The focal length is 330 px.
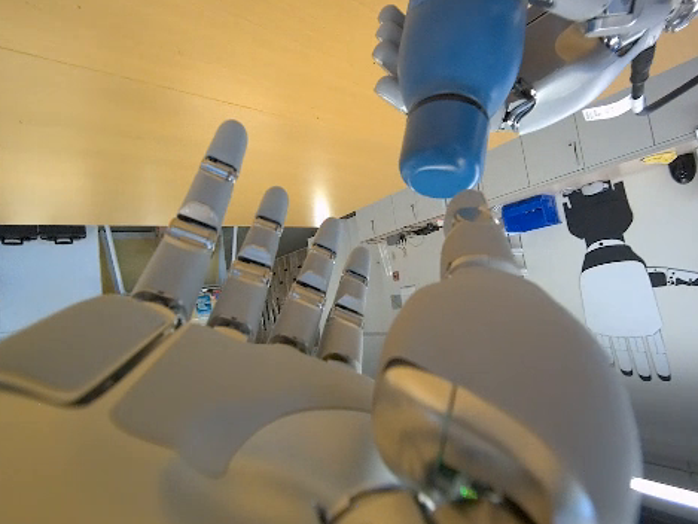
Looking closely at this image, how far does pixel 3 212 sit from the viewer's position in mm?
1040

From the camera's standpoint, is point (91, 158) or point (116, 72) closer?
point (116, 72)

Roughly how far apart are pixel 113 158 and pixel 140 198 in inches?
12.82

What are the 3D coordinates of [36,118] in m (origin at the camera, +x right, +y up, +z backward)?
(-0.618, 0.262, -0.642)

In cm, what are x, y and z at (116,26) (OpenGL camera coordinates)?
(-33.7, 31.5, -47.6)

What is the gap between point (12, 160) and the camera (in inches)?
30.17

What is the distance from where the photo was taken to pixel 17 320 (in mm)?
4915

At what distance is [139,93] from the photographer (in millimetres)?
622

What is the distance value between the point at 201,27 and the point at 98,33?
0.144 m

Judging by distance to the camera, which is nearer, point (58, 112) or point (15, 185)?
point (58, 112)

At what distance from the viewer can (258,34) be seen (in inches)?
22.00

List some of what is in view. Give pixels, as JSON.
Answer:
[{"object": "cap", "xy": [444, 154]}]

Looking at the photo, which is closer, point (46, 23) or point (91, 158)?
point (46, 23)

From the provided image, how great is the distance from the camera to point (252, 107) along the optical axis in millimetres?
750

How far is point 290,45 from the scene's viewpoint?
596mm

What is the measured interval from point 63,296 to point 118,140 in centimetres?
597.0

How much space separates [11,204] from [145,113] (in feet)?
2.308

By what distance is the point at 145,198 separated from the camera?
3.794 ft
